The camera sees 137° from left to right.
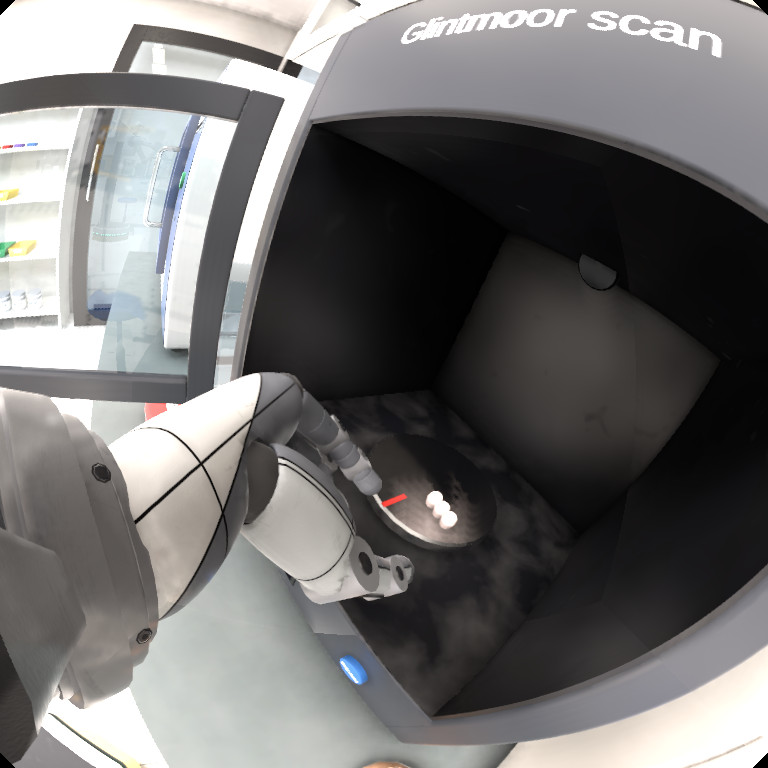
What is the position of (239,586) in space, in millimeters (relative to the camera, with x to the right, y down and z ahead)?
(-123, 172, 215)

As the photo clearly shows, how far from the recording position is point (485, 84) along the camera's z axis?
0.236ft

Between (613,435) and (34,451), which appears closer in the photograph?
(34,451)

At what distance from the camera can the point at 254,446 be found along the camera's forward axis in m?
0.083

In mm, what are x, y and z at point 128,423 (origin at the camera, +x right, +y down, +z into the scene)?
(-302, 47, 294)

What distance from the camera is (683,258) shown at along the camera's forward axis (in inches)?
3.27

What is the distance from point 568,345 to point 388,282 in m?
0.200

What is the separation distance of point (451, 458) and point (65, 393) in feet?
1.220

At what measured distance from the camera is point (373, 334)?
0.318 m

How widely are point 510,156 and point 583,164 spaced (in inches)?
1.53

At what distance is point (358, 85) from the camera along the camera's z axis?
12.1 centimetres

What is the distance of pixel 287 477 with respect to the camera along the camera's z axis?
0.081 m

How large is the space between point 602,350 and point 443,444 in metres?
0.194

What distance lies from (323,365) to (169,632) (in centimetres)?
27.7

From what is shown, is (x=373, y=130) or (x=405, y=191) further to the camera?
(x=405, y=191)

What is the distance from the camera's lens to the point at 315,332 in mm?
274

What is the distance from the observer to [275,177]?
14.17 inches

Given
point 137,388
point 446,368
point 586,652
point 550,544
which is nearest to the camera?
point 586,652

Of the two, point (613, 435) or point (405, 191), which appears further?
point (613, 435)

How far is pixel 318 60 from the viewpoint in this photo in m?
0.530

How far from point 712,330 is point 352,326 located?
0.980 feet

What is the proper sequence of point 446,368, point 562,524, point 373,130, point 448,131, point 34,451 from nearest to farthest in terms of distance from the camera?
point 34,451
point 448,131
point 373,130
point 562,524
point 446,368

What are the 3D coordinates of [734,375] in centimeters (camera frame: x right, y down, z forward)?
(24.1, -0.6, 12.5)
